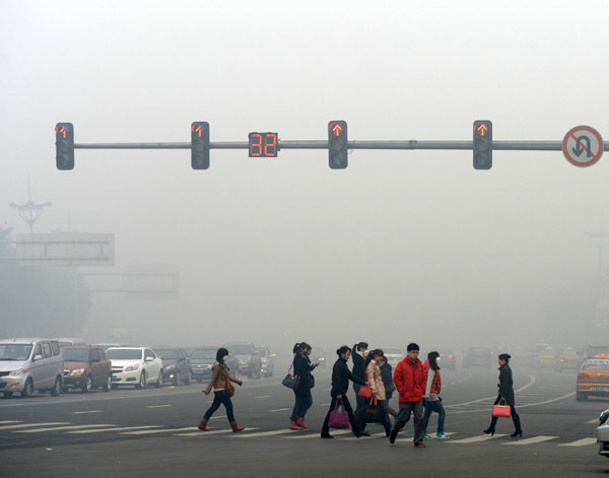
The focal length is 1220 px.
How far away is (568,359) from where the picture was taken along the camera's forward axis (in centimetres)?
7594

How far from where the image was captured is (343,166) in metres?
26.2

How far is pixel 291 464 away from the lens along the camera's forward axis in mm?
16578

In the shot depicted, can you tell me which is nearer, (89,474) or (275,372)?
(89,474)

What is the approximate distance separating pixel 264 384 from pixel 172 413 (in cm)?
2182

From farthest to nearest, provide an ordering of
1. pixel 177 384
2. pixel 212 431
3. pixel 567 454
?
pixel 177 384, pixel 212 431, pixel 567 454

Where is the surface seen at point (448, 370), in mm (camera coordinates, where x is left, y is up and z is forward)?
(-9180, -8434, 77750)

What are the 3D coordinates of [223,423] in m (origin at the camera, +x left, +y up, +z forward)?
(1.69, -3.88, 25.53)

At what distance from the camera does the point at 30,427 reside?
914 inches

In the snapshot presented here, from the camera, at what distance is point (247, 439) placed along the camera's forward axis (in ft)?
69.3

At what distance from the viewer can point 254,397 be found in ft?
125

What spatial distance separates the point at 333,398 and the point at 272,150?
21.5 ft

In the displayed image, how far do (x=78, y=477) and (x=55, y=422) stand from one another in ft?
34.4

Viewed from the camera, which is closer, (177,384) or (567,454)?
(567,454)

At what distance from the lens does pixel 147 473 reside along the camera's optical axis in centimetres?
1506

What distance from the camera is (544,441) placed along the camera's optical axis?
21.4 metres

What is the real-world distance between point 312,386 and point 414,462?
6.79m

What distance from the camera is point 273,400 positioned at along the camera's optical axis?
36031 millimetres

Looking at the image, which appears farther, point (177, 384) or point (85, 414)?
point (177, 384)

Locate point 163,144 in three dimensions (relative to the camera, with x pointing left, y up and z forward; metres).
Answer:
(3.19, 2.14, 27.58)

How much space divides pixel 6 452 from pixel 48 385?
19904 mm

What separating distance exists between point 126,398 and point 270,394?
17.8 feet

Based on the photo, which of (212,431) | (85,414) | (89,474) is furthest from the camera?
(85,414)
